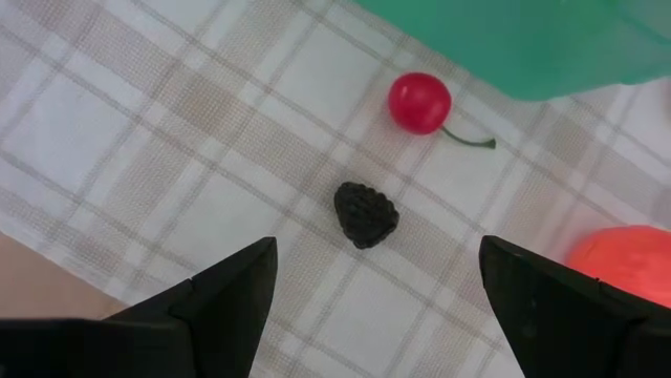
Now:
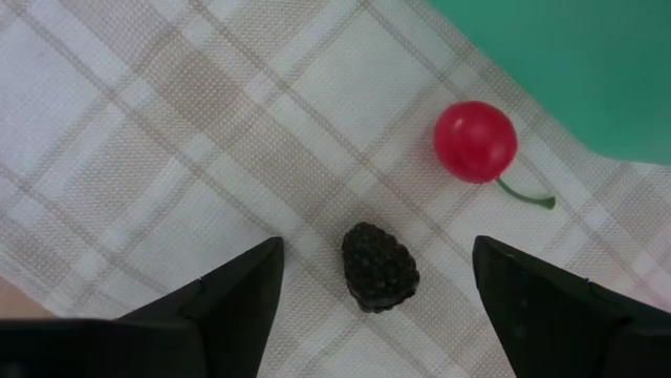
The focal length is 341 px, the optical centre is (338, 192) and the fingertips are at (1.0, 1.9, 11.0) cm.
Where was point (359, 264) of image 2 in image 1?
[348, 210]
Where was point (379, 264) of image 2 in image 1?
[362, 206]
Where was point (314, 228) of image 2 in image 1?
[308, 195]
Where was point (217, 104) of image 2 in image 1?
[219, 112]
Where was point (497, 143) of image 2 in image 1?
[435, 101]
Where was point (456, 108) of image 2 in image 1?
[400, 81]
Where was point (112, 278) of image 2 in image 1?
[155, 263]
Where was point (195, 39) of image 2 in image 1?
[194, 65]
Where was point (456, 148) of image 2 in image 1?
[405, 111]
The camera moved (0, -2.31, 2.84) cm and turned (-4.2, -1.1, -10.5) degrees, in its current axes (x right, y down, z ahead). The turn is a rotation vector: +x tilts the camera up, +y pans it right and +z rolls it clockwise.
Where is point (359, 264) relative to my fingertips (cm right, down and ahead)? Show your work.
In image 1: (348, 210)
Lens distortion: small
Without the rotation = (348, 210) rotated by (4.2, 1.1, 10.5) degrees = (353, 187)
Shift in y = 187 - 264 = -77 px
Pixels from centre = 187 - 192 = -5 px
Depth = (focal length × move down - pixels from centre × move ahead) / shift = (341 × (-2.31) - (-5) × 2.84) / (-77) = (-787.71 - (-14.2)) / (-77) = -773.51 / (-77) = 10.0 cm
Right of the camera = (x - centre x) × depth / focal length = (359 - 338) × 10.0 / 341 = 0.6 cm
Down from the camera = (y - centre y) × depth / focal length = (264 - 192) × 10.0 / 341 = 2.1 cm
From the fingertips = (right, down, depth) - fingertips = (0.6, 2.1, 10.0) - (1.0, 1.9, 11.0) = (-0.4, 0.2, -1.0) cm
Between the fingers? yes
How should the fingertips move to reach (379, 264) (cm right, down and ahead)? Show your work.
In image 1: (362, 206)
Lens distortion: small
Without the rotation = (362, 206) rotated by (4.2, 1.1, 10.5) degrees = (368, 186)
Shift in y = 186 - 264 = -78 px
Pixels from centre = 186 - 192 = -6 px
Depth = (focal length × move down - pixels from centre × move ahead) / shift = (341 × (-2.31) - (-6) × 2.84) / (-78) = (-787.71 - (-17.04)) / (-78) = -770.67 / (-78) = 9.9 cm
Right of the camera = (x - centre x) × depth / focal length = (379 - 338) × 9.9 / 341 = 1.2 cm
Down from the camera = (y - centre y) × depth / focal length = (264 - 192) × 9.9 / 341 = 2.1 cm
From the fingertips = (right, down, depth) - fingertips = (1.2, 2.1, 9.9) - (1.0, 1.9, 11.0) = (0.2, 0.2, -1.1) cm
Between the fingers? yes
